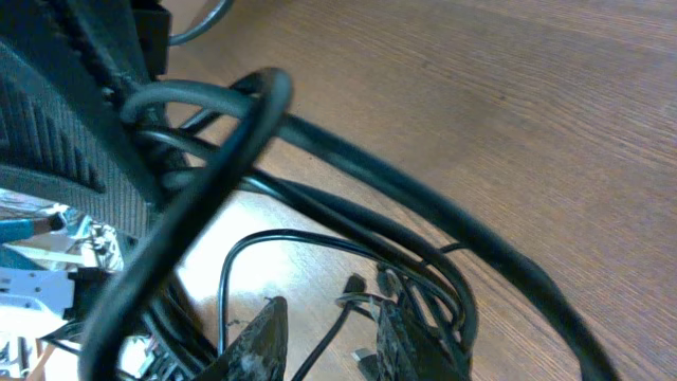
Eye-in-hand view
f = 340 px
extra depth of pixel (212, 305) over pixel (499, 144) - 13.5 cm
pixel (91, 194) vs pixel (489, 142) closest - pixel (91, 194)
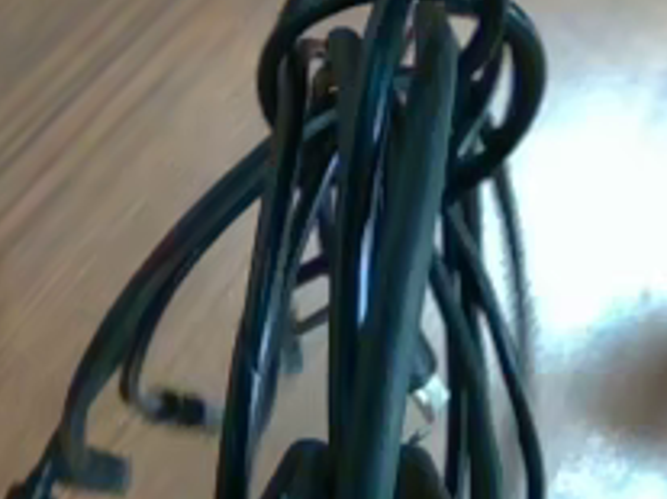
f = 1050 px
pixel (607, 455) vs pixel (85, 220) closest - pixel (85, 220)
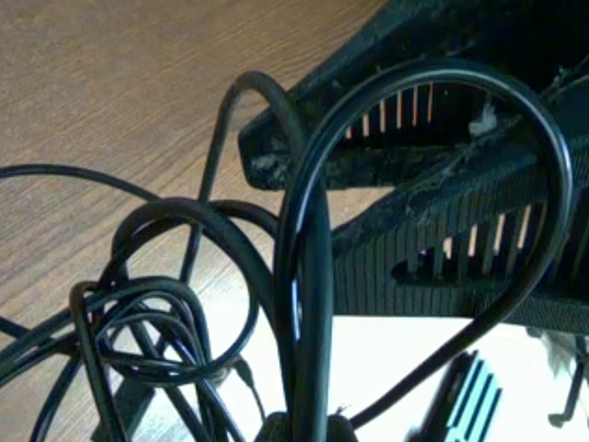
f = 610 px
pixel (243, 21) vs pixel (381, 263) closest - pixel (381, 263)
